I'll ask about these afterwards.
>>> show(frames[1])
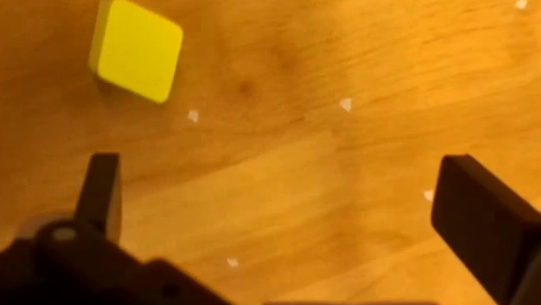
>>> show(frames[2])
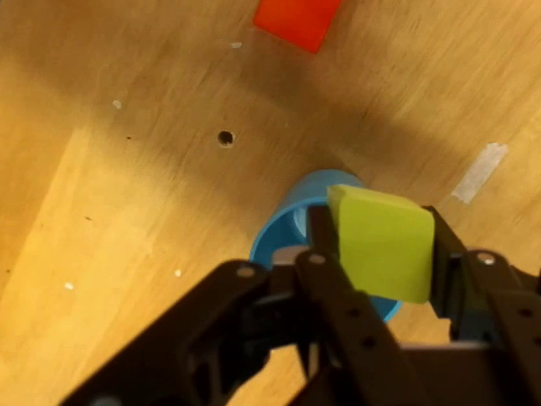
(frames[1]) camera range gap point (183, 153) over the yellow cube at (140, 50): 48mm
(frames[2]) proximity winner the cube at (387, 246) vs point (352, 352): Point (352, 352)
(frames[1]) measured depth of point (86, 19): 219mm
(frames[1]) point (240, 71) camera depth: 246mm
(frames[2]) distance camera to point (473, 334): 108mm
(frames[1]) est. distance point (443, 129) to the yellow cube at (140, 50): 153mm
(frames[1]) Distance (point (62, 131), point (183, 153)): 52mm
